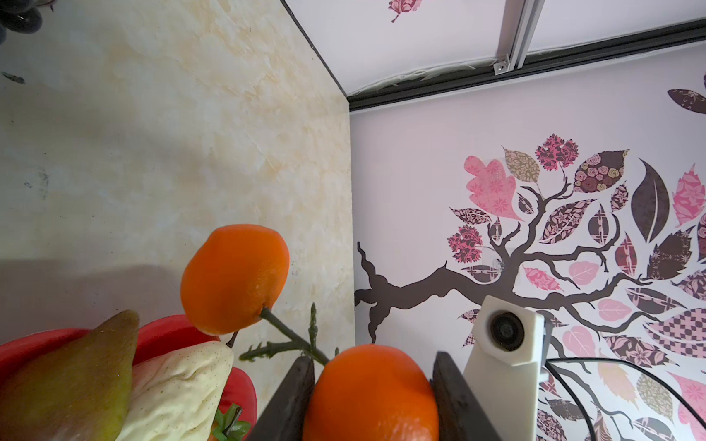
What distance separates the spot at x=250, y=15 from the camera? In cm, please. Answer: 38 centimetres.
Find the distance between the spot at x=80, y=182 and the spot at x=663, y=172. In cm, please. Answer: 89 centimetres.
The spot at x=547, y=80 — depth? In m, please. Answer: 0.63 metres.
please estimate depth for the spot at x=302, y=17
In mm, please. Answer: 531 millimetres.
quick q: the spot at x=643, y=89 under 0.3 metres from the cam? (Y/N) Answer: N.
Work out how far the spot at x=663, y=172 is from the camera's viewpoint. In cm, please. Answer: 53 centimetres.
